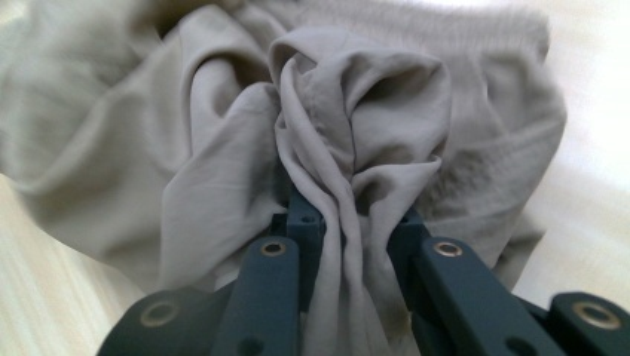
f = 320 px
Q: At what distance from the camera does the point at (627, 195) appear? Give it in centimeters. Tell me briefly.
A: Close to 14.8 cm.
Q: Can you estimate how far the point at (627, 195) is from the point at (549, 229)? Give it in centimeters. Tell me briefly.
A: roughly 4.7 cm
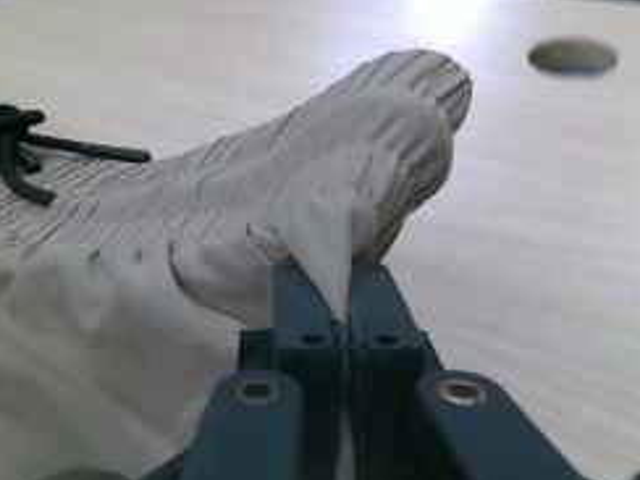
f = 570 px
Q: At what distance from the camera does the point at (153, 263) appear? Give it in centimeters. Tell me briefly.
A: Close to 14.6 cm.
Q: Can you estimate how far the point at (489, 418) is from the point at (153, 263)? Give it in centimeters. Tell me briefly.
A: roughly 10.3 cm
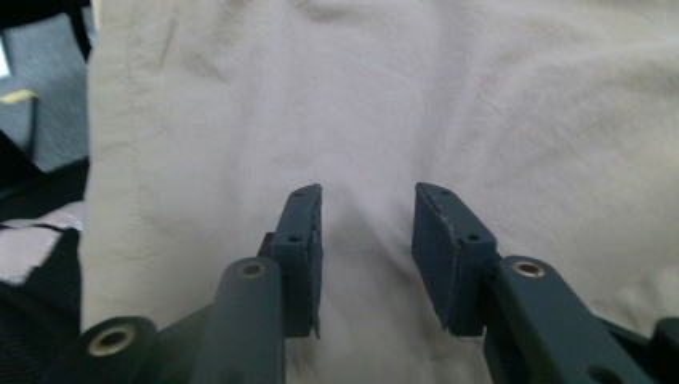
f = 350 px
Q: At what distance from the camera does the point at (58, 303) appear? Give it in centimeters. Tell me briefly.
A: Close to 18.9 cm.
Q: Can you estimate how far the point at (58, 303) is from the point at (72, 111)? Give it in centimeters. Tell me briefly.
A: roughly 127.0 cm
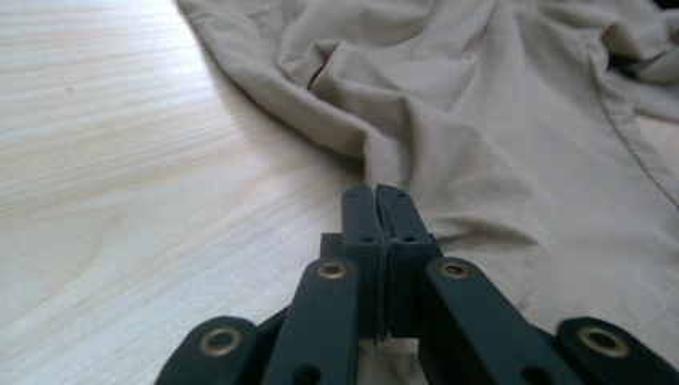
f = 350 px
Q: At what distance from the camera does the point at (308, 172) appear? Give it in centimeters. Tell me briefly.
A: Close to 16.2 cm.
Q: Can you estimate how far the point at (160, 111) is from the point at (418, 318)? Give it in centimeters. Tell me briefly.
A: roughly 14.1 cm
